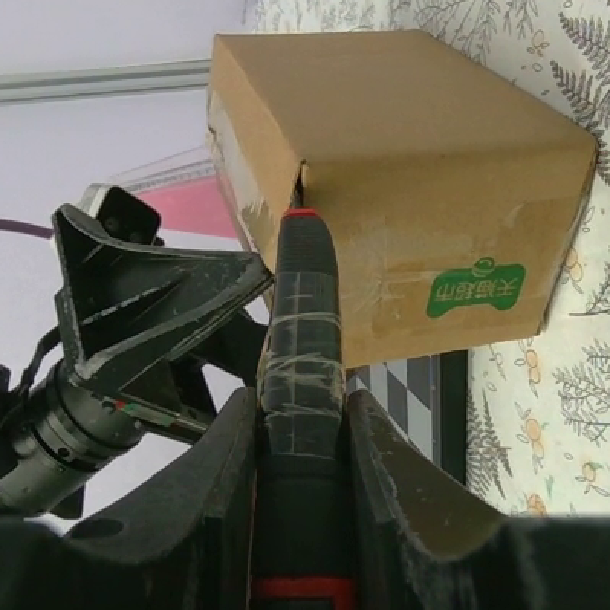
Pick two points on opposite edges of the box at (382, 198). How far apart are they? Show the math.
True span ≈ 14.6 cm
Opposite edges: (230, 203), (586, 193)
Span in pixels = √((586 - 230)² + (203 - 193)²) = 356 px
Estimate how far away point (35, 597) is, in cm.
3.8
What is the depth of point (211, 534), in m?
0.076
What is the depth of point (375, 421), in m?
0.116
